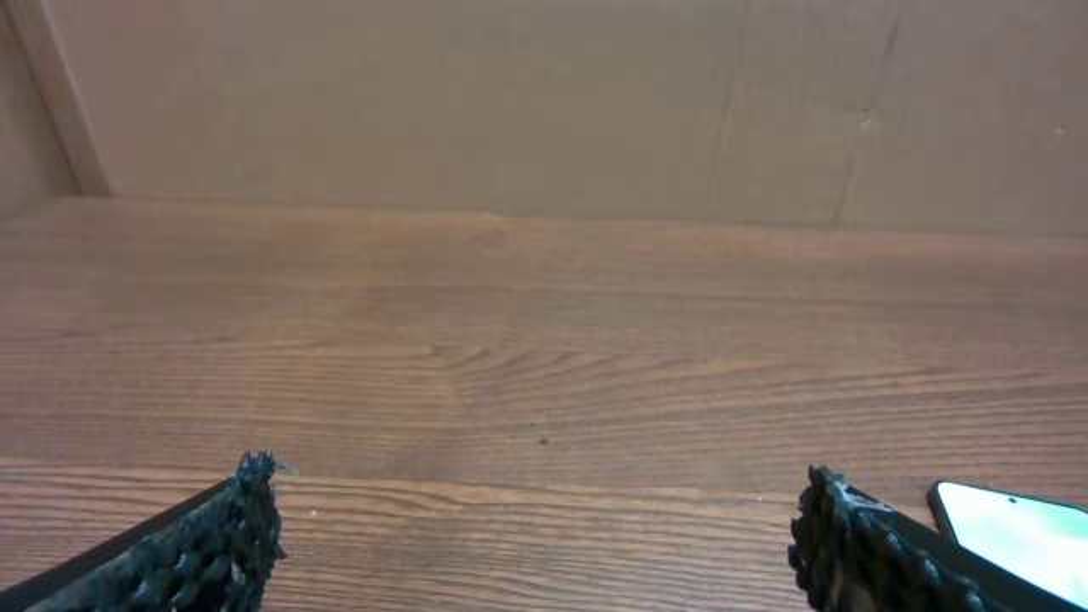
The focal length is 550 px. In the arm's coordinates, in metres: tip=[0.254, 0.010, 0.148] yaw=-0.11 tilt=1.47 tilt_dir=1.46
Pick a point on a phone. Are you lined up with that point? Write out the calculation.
Phone: pixel (1025, 532)
Going straight down, the gripper lands: below the image
Gap right in the image ≈ 0.250 m
Gap up in the image ≈ 0.112 m
Image right, in the arm's axes = (cos(yaw), sin(yaw)) = (cos(-0.11), sin(-0.11)) = (0.994, -0.110)
Image up, in the arm's axes = (-sin(yaw), cos(yaw)) = (0.110, 0.994)
Move = gap right × image right + gap up × image up = 0.250 × (0.994, -0.110) + 0.112 × (0.110, 0.994) = (0.261, 0.084) m
Goal = tip + move = (0.254, 0.010) + (0.261, 0.084) = (0.515, 0.094) m
Distance to move = √(0.261² + 0.084²) = 0.274 m
Lined up (within 0.02 m)? 0.274 ≥ 0.02, so no
